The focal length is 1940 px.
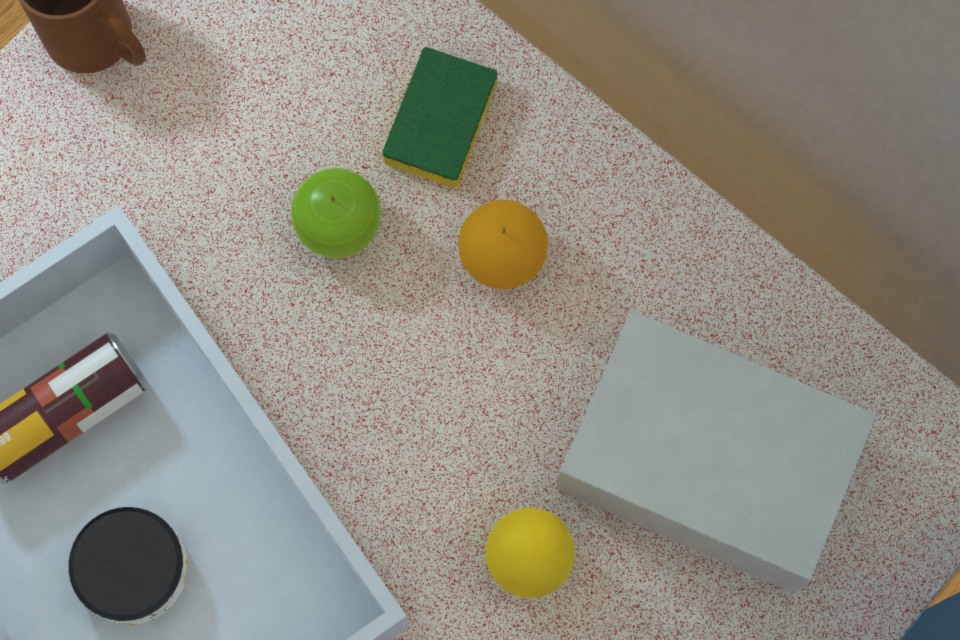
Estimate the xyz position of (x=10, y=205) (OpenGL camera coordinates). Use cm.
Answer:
(-37.5, 9.1, -154.6)

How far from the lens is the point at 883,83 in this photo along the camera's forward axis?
51.18 inches

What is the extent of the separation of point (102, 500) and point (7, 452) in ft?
0.277

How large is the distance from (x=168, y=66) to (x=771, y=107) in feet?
1.605

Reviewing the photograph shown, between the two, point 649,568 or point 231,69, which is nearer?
point 649,568

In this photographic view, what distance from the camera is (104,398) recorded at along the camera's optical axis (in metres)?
1.457

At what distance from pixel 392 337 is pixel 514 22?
1.163ft

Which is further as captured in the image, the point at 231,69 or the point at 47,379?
the point at 231,69

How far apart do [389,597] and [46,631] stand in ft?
0.889

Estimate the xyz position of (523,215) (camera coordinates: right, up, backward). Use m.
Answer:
(0.033, 0.080, -1.482)

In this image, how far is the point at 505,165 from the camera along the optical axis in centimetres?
155.5

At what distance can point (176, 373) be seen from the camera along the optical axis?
150.7 cm

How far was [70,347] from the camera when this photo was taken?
59.54 inches

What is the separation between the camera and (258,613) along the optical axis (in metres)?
1.459

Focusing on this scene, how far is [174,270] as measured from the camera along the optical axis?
1532 millimetres

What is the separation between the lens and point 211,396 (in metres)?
1.502

